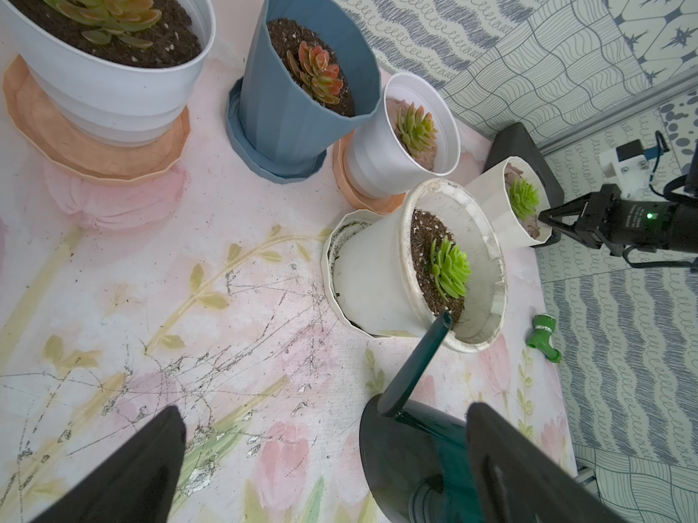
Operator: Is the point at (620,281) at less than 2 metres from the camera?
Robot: yep
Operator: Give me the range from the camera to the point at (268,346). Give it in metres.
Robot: It's 0.310 metres away.
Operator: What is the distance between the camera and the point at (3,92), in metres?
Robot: The depth is 0.217 metres.
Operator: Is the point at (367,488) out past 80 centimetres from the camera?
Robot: nope
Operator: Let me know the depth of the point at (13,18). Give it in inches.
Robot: Depth: 5.7 inches.
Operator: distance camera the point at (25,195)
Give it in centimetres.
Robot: About 21.3 centimetres.
